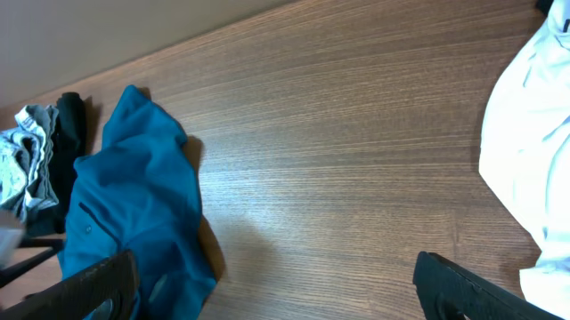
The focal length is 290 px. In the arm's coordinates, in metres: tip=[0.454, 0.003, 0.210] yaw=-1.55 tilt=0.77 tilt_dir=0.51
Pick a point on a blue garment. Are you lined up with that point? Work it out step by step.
Blue garment: pixel (135, 205)
Spot straight below the gripper: (374, 240)
Offset right in the image ~ -0.320 m
Offset up in the image ~ 0.042 m
Image right, in the arm's axes = (cos(yaw), sin(yaw)) = (cos(-1.55), sin(-1.55)) = (0.021, -1.000)
Image up, in the arm's axes = (-sin(yaw), cos(yaw)) = (1.000, 0.021)
Move = offset right * image right + offset up * image up = -0.320 * (0.021, -1.000) + 0.042 * (1.000, 0.021) = (0.035, 0.321) m
New position = tip + move = (0.454, 0.003) + (0.035, 0.321) = (0.489, 0.324) m
Distance to move = sqrt(0.035**2 + 0.321**2) = 0.323 m
Lined up (within 0.02 m)? 0.323 >= 0.02, so no
